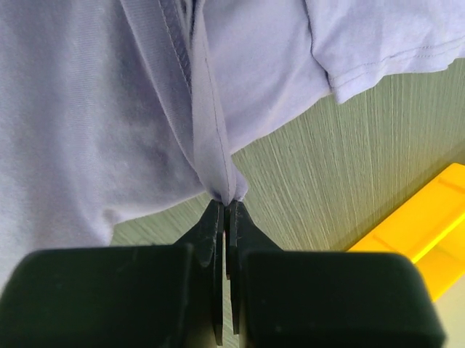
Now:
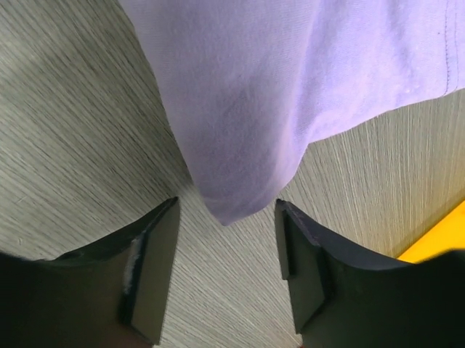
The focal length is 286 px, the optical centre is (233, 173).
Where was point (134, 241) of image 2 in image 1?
on the gripper
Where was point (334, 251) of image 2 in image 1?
on the gripper
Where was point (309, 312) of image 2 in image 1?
on the gripper
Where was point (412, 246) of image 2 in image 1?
hidden
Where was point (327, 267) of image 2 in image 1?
on the gripper
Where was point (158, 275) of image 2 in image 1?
on the gripper
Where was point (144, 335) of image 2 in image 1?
on the gripper
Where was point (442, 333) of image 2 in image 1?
on the gripper
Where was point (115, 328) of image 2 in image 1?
on the gripper
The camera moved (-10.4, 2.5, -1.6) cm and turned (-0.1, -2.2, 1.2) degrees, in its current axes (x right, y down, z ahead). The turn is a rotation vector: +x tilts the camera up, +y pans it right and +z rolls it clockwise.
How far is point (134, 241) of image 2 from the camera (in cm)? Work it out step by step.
Same point in image 1: it moves with the camera, so can't triangulate
Estimated depth ≈ 8.9 cm
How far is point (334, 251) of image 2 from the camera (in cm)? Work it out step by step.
Same point in image 1: it moves with the camera, so can't triangulate
Estimated depth ≈ 8.1 cm
